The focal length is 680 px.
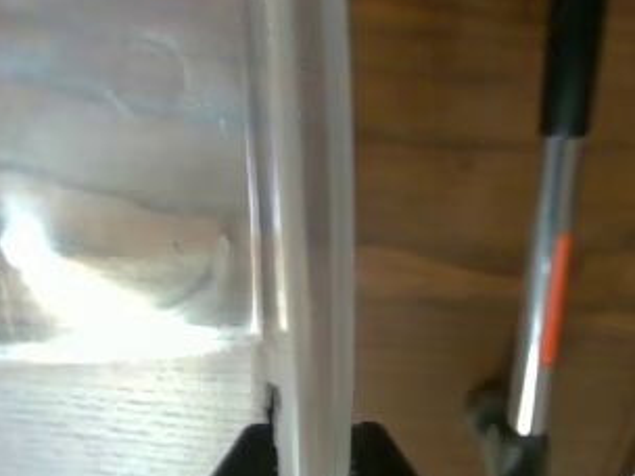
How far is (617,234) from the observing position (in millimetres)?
195

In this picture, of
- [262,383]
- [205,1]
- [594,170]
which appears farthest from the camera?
[262,383]

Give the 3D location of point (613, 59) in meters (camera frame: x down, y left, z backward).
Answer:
(-0.046, -0.076, -0.174)

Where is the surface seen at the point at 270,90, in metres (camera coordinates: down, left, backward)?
(-0.037, 0.012, -0.171)

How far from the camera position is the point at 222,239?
0.19 metres

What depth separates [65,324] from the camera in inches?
7.76

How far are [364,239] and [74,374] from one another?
0.10m

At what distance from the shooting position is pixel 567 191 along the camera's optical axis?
164 mm

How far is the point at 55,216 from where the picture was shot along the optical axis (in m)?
0.18

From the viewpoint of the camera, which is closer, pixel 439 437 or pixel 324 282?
pixel 324 282

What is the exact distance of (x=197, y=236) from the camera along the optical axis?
0.19 meters

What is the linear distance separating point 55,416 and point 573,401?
0.540 feet

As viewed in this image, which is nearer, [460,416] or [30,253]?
[30,253]

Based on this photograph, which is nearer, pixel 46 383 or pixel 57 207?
pixel 57 207

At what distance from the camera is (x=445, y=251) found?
0.638 feet

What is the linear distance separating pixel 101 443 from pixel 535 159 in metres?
0.16

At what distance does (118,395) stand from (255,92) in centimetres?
10.4

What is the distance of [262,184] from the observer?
181 millimetres

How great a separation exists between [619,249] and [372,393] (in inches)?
3.36

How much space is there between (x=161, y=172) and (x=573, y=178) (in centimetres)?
10.4

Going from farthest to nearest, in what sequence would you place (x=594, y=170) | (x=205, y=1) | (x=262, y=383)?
1. (x=262, y=383)
2. (x=594, y=170)
3. (x=205, y=1)

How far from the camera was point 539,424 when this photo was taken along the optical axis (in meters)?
0.18

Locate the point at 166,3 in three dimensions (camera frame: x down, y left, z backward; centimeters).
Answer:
(-5.7, 3.7, -16.2)
